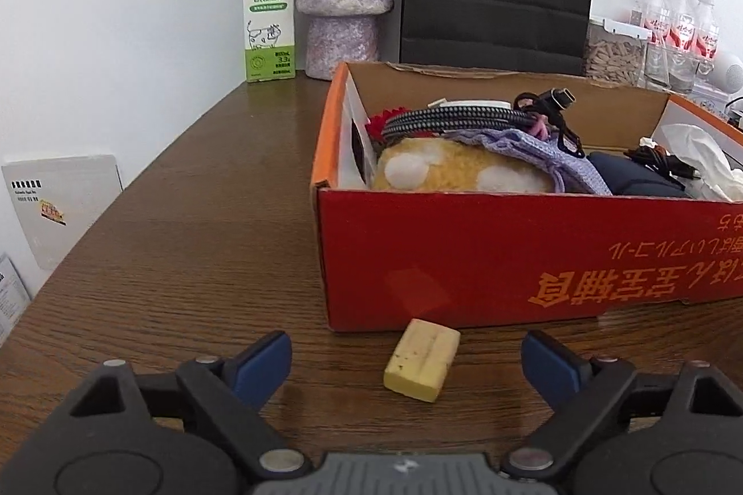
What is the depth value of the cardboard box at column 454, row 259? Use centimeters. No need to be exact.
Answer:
roughly 16 cm
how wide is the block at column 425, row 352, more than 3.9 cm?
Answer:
no
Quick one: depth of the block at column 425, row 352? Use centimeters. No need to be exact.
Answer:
roughly 16 cm
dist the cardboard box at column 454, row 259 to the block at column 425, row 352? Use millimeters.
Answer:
roughly 38 mm
